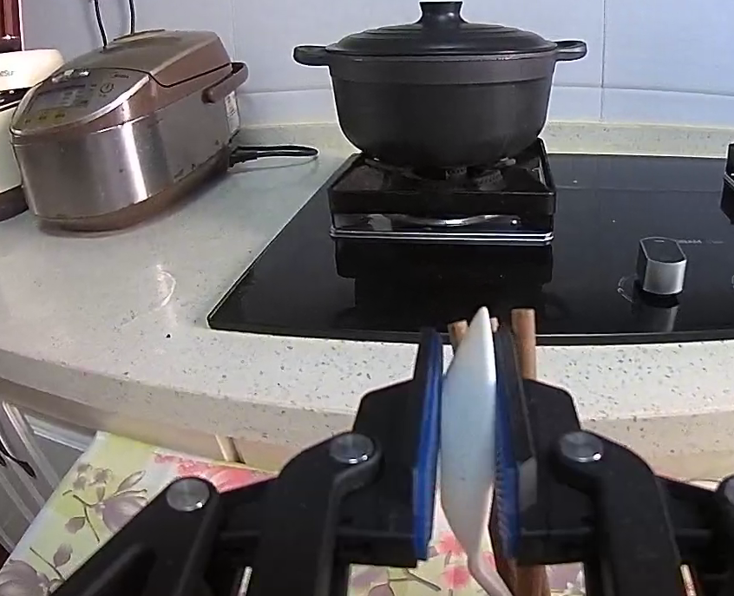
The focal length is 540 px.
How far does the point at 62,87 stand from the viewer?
53.4 centimetres

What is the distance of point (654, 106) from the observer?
0.702 metres

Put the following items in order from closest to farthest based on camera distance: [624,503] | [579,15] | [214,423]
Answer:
[624,503] → [214,423] → [579,15]

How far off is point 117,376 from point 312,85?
0.613 metres

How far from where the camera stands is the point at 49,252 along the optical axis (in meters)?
0.570

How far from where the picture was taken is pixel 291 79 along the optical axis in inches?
32.30

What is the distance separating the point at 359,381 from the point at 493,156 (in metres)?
0.257

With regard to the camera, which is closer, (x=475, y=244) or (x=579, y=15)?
(x=475, y=244)

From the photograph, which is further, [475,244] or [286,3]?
[286,3]

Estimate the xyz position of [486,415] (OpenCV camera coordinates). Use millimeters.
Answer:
(22, 23, 100)

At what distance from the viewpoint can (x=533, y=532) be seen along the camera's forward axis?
0.224ft

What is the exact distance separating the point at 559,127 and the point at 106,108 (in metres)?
0.632

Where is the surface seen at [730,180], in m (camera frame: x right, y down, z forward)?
(0.453, -0.136, 0.549)

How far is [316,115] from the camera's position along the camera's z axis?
843 millimetres

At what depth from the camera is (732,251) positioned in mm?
411

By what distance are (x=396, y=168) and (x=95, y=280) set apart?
1.071 ft

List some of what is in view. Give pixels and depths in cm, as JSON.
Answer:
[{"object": "rice cooker", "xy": [121, 139], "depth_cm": 54.4}, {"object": "lidded black pot", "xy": [442, 104], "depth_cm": 43.1}, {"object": "speckled counter", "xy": [78, 321], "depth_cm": 42.8}, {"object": "white spoon", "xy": [468, 460], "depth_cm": 10.1}]

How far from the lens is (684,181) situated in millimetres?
578
